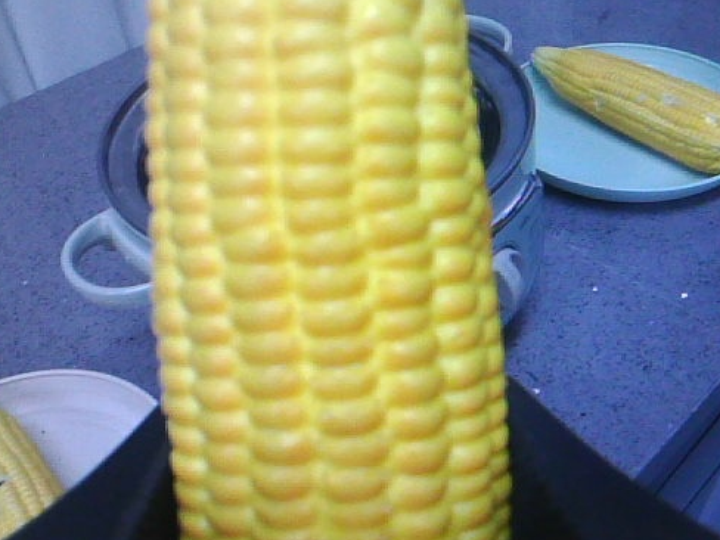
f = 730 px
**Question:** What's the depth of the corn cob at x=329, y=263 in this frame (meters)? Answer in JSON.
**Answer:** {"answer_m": 0.087}

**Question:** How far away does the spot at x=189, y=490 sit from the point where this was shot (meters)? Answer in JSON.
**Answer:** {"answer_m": 0.088}

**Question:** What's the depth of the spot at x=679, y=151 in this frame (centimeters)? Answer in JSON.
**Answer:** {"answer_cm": 52.6}

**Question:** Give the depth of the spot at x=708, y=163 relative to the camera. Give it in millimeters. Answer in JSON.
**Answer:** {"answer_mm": 514}

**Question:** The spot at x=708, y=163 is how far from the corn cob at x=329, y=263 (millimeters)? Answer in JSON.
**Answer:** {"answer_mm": 497}

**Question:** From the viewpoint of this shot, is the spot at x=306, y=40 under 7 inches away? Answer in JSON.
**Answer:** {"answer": true}

